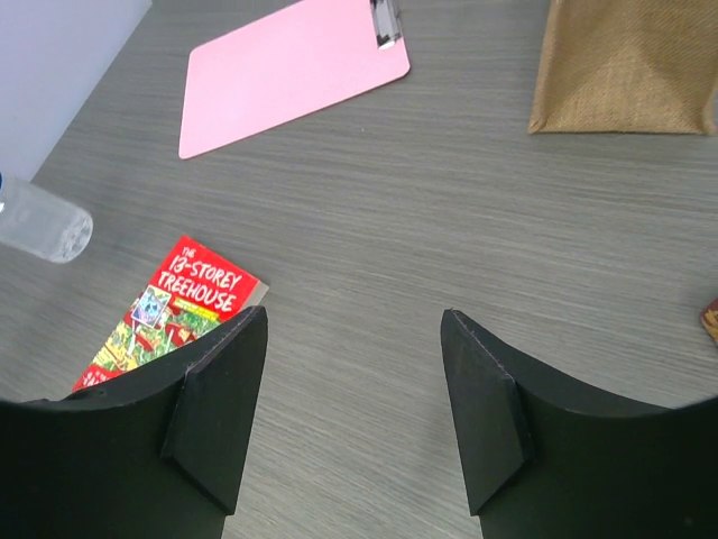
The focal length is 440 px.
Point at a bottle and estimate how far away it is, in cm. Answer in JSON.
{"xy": [43, 225], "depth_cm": 45.3}
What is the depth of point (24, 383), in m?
0.496
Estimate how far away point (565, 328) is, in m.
0.326
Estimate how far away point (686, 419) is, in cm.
4.1
